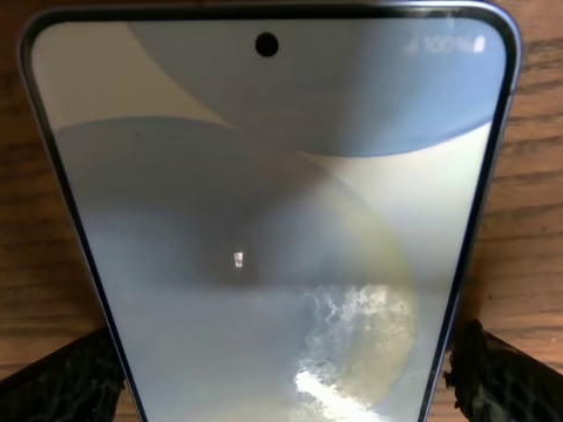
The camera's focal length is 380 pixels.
Which is nearer to us in this shot, the surface at (174,378) or the surface at (441,196)? The surface at (441,196).
Checking: how far is the surface at (306,249) from my camera right now, in cm? 7.5 centimeters.
how far away is the surface at (306,249) from the surface at (529,155)
Report lengths in cm. 4.7 centimeters.
The surface at (459,267) and the surface at (154,84): distance, in cm? 6.7 centimeters.
distance from camera to the surface at (529,155), in cm? 7.2 centimeters.
Estimate the camera's range to the surface at (154,84). Report lengths in cm. 6.2 centimeters.
What is the true 3D distance from the surface at (384,82) to the surface at (441,196), in cm? 2.4 centimeters.
